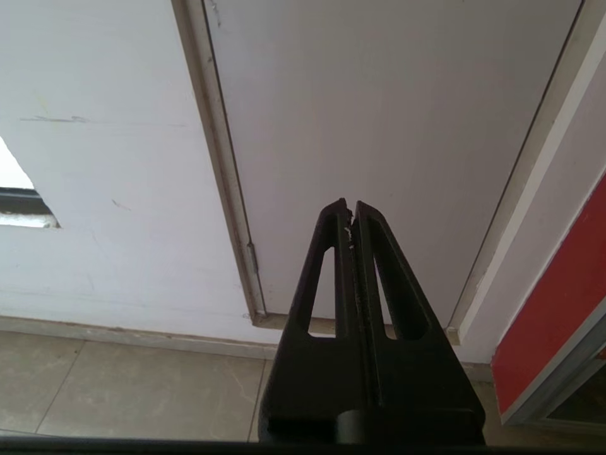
1. Work out how far the spot at (124, 256) is from the camera's viewpoint. Give it in inches.
38.3
2. Could you tell me how far apart the white panel at (388, 114) and the spot at (602, 267) really are? Give it in inches.
15.8
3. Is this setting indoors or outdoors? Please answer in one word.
Indoors
4. Quick one: depth of the spot at (416, 74)? Give it in inches.
23.4
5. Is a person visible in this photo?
No, none is visible.
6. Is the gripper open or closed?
Closed
7. Please report the distance between the lens and the white panel at (388, 114). Give it in inches.
25.4
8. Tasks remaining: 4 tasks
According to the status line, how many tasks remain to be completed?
4 tasks
